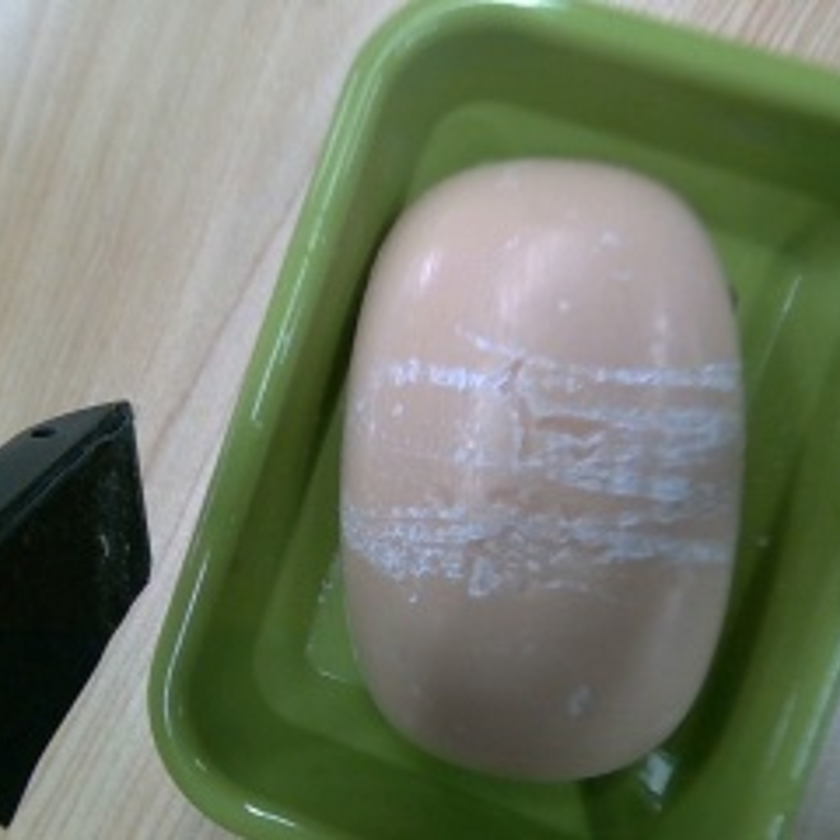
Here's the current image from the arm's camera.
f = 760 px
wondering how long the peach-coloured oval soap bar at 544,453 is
8.9 centimeters

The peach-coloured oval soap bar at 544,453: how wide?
5.5 centimeters

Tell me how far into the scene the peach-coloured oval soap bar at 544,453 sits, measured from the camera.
10.0 centimeters

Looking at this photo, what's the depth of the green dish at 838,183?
11.0 centimeters

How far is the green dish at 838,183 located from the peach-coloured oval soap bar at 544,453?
6.0 centimeters

